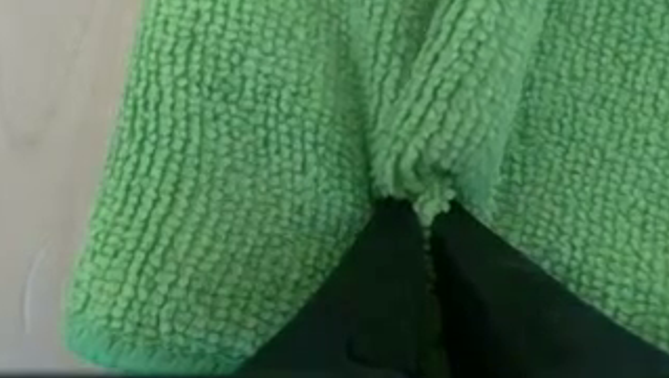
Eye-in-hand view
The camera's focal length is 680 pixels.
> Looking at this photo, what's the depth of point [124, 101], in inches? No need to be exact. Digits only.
4
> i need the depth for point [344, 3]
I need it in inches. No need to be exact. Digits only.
4
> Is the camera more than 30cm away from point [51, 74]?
No
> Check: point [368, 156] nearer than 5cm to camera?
No
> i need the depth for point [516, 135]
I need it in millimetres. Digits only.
109
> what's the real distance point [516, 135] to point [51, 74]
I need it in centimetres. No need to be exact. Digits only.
9
